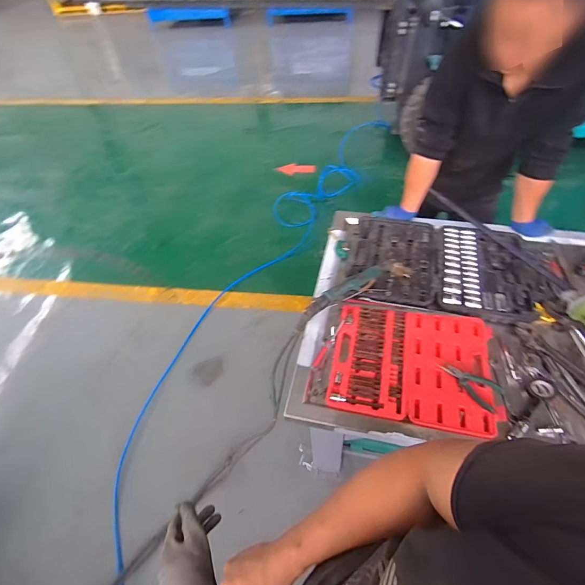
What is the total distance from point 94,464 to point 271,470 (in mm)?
884

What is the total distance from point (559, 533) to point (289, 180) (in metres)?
2.482

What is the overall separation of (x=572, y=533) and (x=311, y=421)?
58.2 cm

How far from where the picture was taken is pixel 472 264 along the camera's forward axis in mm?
994

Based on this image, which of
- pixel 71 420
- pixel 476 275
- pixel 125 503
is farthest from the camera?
pixel 71 420

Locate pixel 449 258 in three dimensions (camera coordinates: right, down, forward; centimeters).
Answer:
(46.3, -10.1, 101.3)

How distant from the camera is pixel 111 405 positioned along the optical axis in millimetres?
1750

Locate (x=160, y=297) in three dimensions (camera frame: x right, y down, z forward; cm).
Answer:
(-76.0, 2.9, 202.1)

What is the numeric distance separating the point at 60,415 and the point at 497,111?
2035 mm

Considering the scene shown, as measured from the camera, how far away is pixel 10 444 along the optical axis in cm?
145.5

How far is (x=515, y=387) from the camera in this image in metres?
0.770

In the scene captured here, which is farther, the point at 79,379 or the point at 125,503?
the point at 79,379

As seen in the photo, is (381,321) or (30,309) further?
(30,309)

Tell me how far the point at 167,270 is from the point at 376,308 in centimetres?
170.2

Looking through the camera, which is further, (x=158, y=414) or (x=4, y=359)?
(x=4, y=359)

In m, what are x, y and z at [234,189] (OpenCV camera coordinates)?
(-0.408, -0.731, 2.464)

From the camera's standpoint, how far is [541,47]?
27.80 inches

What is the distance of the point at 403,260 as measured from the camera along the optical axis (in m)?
1.045

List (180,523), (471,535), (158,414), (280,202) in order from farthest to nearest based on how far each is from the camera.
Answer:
(280,202) → (158,414) → (180,523) → (471,535)

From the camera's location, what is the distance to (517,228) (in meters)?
1.039

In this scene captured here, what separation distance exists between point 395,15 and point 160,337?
6.781 feet

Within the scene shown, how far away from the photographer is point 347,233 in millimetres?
1159

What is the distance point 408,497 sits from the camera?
405 mm
